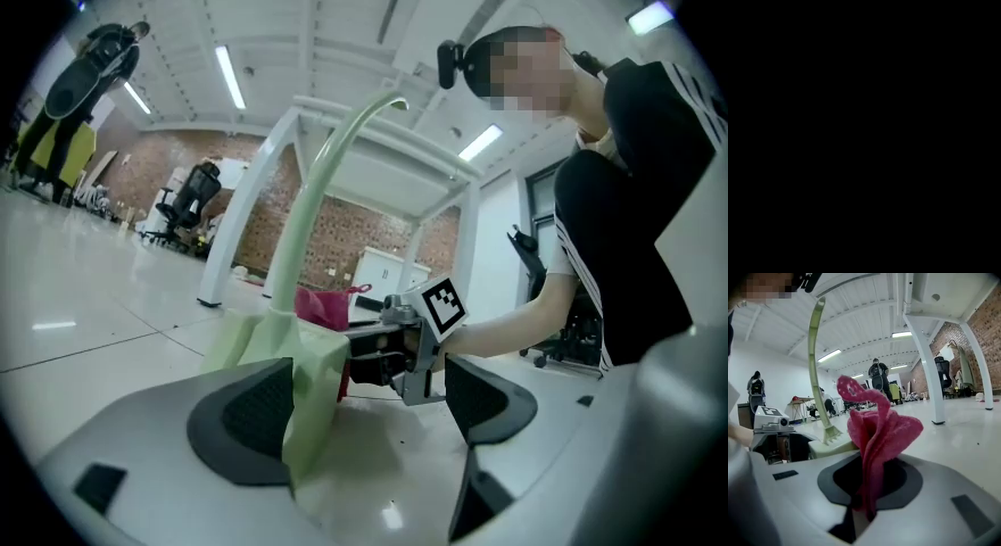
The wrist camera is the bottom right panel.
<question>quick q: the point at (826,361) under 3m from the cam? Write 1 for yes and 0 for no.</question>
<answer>0</answer>
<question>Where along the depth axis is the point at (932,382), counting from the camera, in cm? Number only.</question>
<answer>29.8</answer>
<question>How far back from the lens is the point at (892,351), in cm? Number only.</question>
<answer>374.5</answer>
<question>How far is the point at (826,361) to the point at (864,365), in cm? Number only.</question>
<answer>251.2</answer>
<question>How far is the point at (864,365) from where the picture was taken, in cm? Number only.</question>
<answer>513.8</answer>
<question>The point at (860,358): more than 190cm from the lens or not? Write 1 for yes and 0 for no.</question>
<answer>1</answer>
